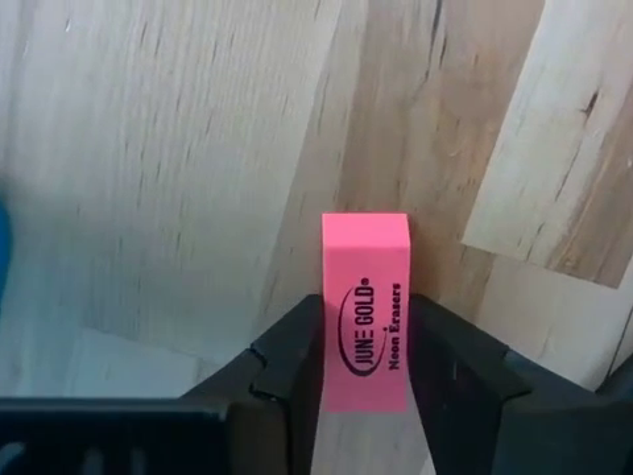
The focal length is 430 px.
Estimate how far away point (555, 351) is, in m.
0.11
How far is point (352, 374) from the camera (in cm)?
10.1
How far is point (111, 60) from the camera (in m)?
0.09
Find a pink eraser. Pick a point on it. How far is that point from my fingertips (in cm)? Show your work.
Where the fingertips would meet: pixel (372, 316), depth ≈ 11.0 cm
Pink eraser: pixel (363, 236), depth ≈ 9.4 cm
Forward = object depth - fingertip depth = 9.4 - 11.0 = -1.6 cm
Right of the fingertips ≈ -0.3 cm
Down from the fingertips ≈ -2.0 cm
Total distance = √(forward² + right² + down²) = √((-1.6)² + (-0.3)² + (-2.0)²) = 2.6 cm
